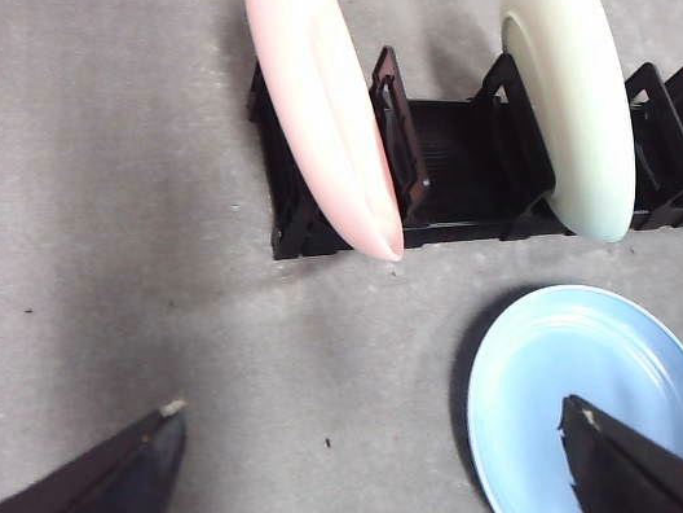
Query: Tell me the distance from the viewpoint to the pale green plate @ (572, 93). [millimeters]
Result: 304 mm.
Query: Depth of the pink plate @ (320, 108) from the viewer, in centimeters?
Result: 24.8 cm.
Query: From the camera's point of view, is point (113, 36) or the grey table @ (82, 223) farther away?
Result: Point (113, 36).
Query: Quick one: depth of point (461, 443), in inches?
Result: 14.4 in.
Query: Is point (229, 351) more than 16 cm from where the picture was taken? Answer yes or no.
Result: Yes.
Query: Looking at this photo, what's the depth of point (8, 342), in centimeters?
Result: 31.9 cm.
